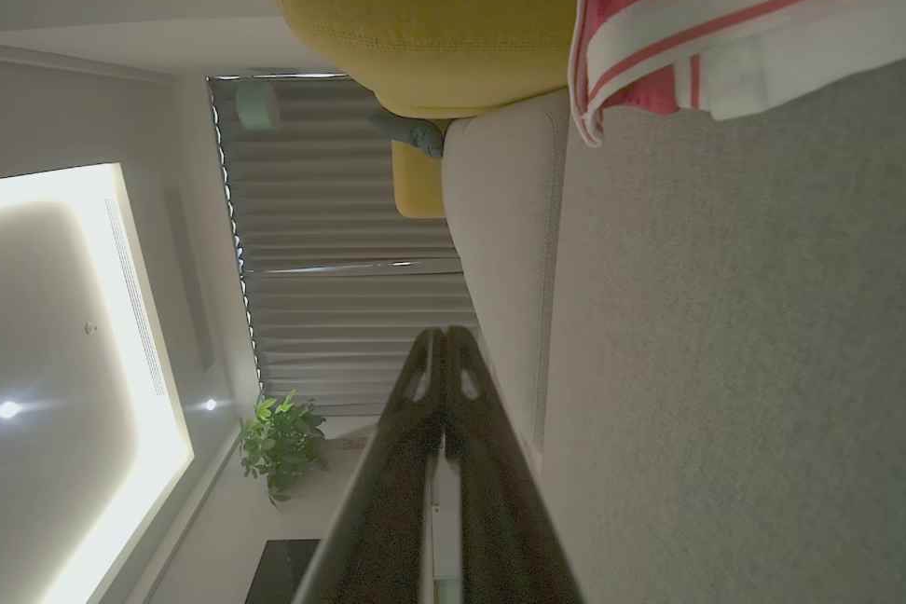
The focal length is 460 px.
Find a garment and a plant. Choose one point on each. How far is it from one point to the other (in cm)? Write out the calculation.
Garment: pixel (732, 18), depth ≈ 13.4 cm
Plant: pixel (284, 437), depth ≈ 353.7 cm
Difference across the image ≈ 170.1 cm
Depth difference = 353.7 - 13.4 = 340.3 cm
Straight-line distance = sqrt(difference across the image^2 + depth difference^2) = sqrt(170.1^2 + 340.3^2) = 380.4 cm
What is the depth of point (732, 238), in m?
0.172
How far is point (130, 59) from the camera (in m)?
2.422
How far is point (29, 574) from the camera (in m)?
2.249
